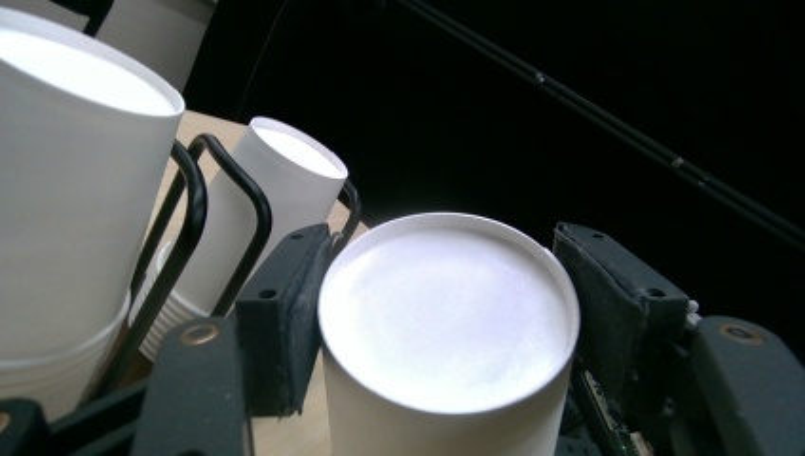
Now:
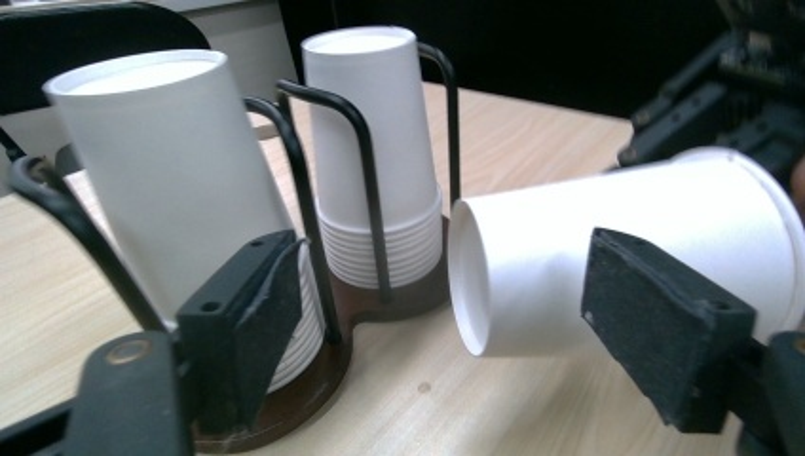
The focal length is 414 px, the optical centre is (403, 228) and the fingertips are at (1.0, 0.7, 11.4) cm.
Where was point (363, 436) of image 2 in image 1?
out of view
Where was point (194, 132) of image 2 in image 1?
[110, 162]
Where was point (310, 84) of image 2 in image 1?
[235, 157]
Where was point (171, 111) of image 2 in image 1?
[103, 133]
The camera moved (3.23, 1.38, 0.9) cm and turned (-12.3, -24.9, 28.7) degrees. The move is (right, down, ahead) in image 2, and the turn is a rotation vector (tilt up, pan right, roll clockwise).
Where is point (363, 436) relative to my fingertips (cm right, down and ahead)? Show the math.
Match in image 1: out of view, so can't triangulate
Depth by eye ≈ 18.8 cm
Right of the camera = (x − centre x) × depth / focal length = (363 − 403) × 18.8 / 414 = -1.8 cm
Down from the camera = (y − centre y) × depth / focal length = (436 − 228) × 18.8 / 414 = 9.4 cm
Offset = (right, down, depth) − fingertips = (-1.8, 9.4, 18.8) − (1.0, 0.7, 11.4) = (-2.8, 8.7, 7.4) cm
Between the fingers? no
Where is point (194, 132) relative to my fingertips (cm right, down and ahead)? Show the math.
Match in image 1: (110, 162)
Lens distortion: small
Corrected for the turn = (110, 162) rotated by (12.3, 24.9, -28.7) degrees = (302, 178)
Disparity in x = 302 − 194 = 108 px
Pixels from centre = 302 − 403 = -101 px
Depth = (focal length × move right − pixels from centre × move ahead) / disparity = (414 × 3.23 − (-101) × 0.9) / 108 = (1337.22 − (-90.9)) / 108 = 1428.12 / 108 = 13.2 cm
Right of the camera = (x − centre x) × depth / focal length = (194 − 403) × 13.2 / 414 = -6.7 cm
Down from the camera = (y − centre y) × depth / focal length = (132 − 228) × 13.2 / 414 = -3.1 cm
Offset = (right, down, depth) − fingertips = (-6.7, -3.1, 13.2) − (1.0, 0.7, 11.4) = (-7.7, -3.8, 1.8) cm
Between the fingers? no
